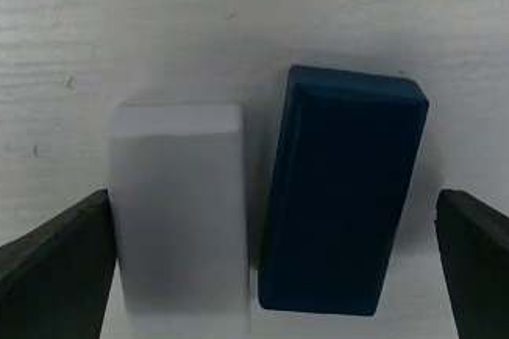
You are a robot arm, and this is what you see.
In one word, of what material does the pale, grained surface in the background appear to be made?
Wood

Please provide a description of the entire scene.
A white block and a dark blue block lie side by side on a pale surface with a visible grain. The blue block is slightly tilted relative to the white one. The dark fingers of a gripper extend into view from the left and right edges.

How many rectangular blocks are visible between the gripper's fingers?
There are two rectangular blocks between the gripper's fingers.

I need to line up with the white block located at [180, 203]. How far sideways, in inches?
0.9 to the left

How much space is there between your fingertips and the dark blue block located at [339, 186], in inches? Number only.
0.7

